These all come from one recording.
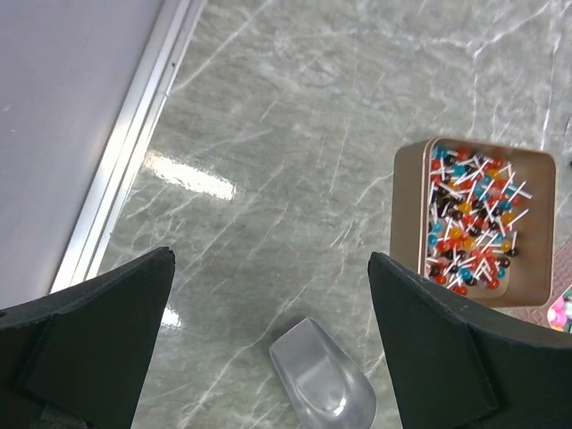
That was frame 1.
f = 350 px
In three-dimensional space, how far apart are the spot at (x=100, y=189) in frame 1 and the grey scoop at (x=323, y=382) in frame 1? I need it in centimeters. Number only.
30.5
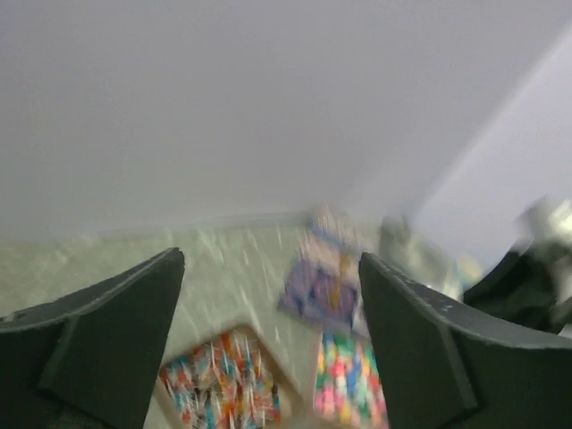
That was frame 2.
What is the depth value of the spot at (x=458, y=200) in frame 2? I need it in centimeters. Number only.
106.5
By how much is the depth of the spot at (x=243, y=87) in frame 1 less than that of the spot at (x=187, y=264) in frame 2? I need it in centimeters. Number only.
41.3
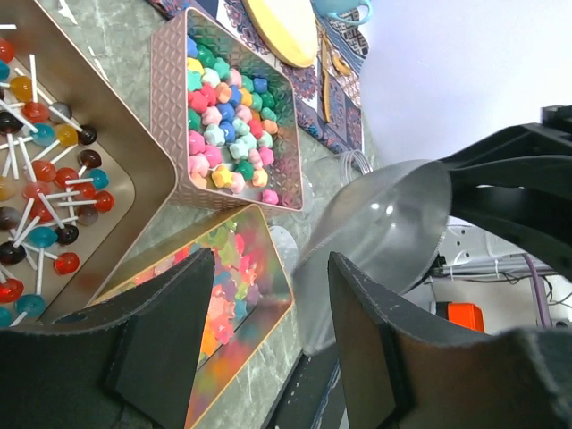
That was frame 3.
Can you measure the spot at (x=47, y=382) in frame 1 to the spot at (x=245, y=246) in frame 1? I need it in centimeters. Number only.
28.7
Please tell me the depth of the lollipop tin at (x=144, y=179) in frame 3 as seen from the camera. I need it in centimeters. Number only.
27.3
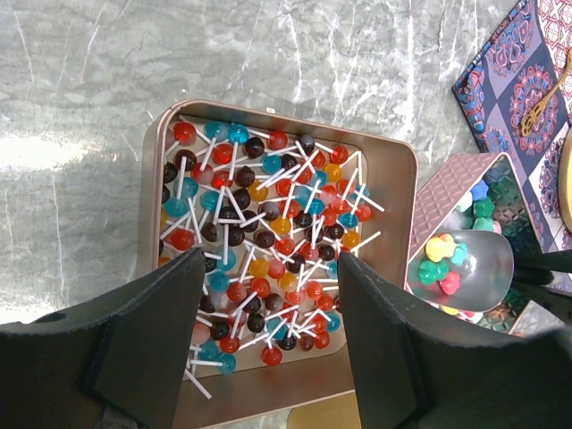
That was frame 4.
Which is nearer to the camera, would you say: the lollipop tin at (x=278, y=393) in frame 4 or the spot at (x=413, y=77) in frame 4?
lollipop tin at (x=278, y=393) in frame 4
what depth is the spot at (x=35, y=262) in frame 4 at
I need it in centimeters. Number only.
19.9
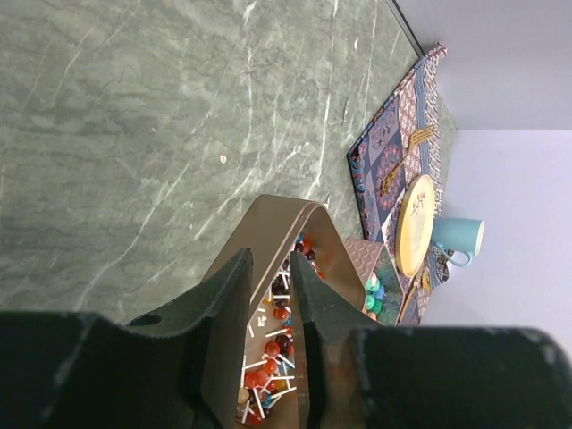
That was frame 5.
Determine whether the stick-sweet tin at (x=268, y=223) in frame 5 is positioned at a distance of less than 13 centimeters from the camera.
no
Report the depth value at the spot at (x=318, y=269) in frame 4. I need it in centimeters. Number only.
28.6
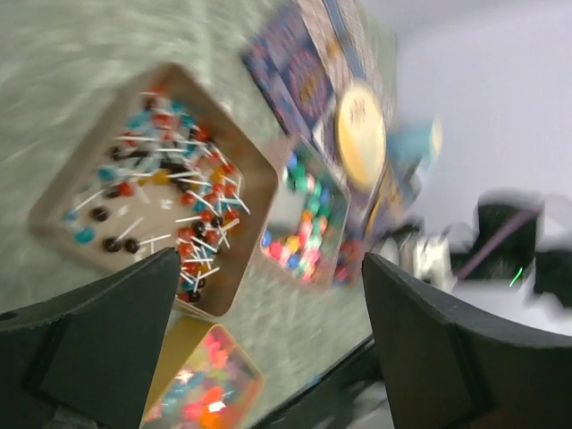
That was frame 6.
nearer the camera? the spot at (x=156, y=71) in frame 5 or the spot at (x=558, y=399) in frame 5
spot at (x=558, y=399) in frame 5
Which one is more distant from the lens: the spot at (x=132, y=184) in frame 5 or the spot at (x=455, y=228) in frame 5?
spot at (x=455, y=228) in frame 5
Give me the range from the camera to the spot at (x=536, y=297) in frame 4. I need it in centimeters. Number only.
33.5
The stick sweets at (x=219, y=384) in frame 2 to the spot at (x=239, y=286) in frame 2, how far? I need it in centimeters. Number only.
22.3
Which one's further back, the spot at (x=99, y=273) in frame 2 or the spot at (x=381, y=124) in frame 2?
spot at (x=381, y=124) in frame 2
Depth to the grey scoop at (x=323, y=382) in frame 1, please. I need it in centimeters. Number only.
38.3
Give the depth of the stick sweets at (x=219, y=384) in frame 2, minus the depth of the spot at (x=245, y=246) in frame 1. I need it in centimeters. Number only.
23.7
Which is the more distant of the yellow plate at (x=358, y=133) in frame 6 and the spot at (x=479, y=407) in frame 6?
yellow plate at (x=358, y=133) in frame 6
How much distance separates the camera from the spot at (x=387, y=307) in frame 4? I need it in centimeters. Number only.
8.6
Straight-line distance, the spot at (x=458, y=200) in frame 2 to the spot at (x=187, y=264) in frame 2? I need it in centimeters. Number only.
81.6
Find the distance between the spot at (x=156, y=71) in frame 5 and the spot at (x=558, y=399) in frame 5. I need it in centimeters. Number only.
24.4
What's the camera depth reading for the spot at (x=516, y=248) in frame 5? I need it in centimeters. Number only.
84.4
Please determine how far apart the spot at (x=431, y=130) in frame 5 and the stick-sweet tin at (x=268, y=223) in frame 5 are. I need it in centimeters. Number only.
55.8
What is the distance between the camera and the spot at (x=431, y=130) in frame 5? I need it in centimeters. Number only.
71.0
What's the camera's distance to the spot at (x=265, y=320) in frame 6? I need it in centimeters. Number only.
48.2
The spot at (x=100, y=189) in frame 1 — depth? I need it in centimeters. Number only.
32.4
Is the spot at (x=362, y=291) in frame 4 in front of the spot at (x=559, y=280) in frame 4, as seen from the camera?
yes
